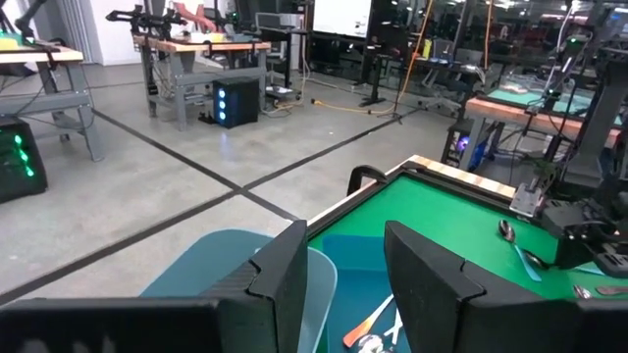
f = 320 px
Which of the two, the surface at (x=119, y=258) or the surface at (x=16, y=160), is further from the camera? The surface at (x=16, y=160)
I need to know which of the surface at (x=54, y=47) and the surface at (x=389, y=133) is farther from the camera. The surface at (x=389, y=133)
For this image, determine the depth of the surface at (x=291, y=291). 0.08 m
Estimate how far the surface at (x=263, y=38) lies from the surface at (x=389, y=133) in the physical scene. 1.77 m
